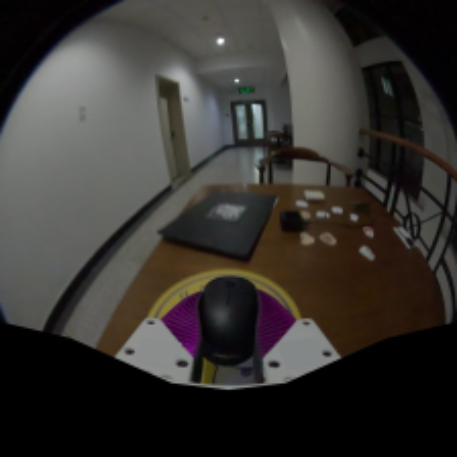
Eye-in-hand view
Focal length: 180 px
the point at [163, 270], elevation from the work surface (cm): 0.0
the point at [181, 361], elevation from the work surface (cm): 14.5
